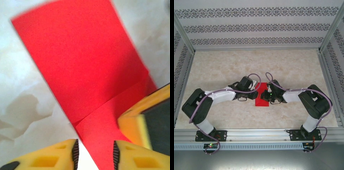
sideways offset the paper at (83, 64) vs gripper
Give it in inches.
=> 0.5 inches left
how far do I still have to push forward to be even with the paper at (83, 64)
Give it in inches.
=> approx. 2.7 inches
